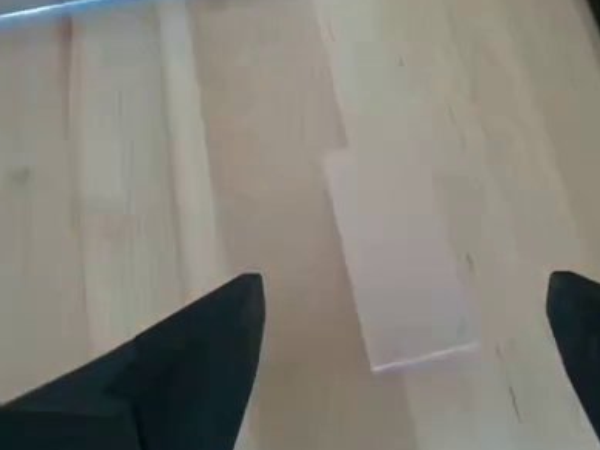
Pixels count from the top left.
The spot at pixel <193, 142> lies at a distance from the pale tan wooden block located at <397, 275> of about 7.8 centimeters.
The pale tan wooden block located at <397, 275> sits 14.8 centimeters from the camera.
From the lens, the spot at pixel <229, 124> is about 16.6 centimeters away.
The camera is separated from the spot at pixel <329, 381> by 14.4 centimeters.
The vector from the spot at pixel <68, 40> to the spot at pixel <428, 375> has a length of 16.3 centimeters.
